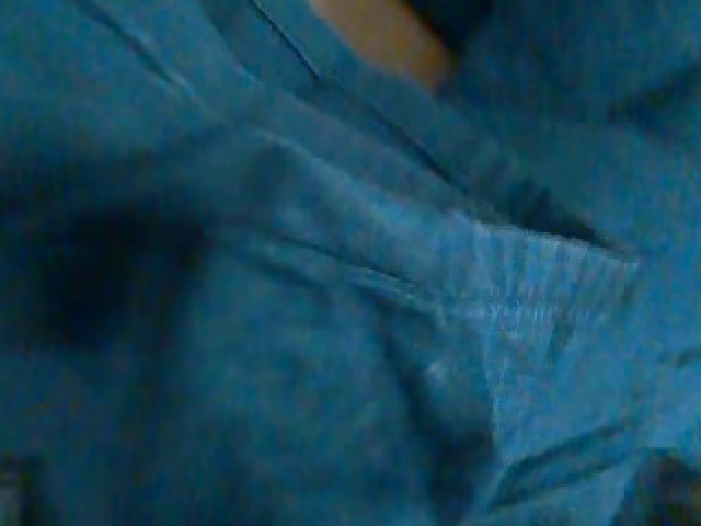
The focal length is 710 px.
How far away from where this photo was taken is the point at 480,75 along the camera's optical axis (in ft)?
0.689

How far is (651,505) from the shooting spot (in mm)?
89

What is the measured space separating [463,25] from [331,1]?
0.040m

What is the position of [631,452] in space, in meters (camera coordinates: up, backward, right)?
(-0.049, -0.185, 0.072)

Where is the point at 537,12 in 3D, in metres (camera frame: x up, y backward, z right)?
(0.074, -0.207, 0.055)

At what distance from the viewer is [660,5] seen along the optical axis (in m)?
0.205

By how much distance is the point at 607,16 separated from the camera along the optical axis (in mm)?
206

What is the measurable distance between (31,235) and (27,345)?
2.7 centimetres

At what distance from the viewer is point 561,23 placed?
207 mm

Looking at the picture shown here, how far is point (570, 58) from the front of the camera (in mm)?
209

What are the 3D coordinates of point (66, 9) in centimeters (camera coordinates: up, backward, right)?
(6.7, -18.6, -7.6)

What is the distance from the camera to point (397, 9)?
0.211 metres

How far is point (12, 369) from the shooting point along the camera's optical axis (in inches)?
6.73

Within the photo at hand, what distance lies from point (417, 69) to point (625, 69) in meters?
0.062

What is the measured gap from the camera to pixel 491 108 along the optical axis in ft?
0.679
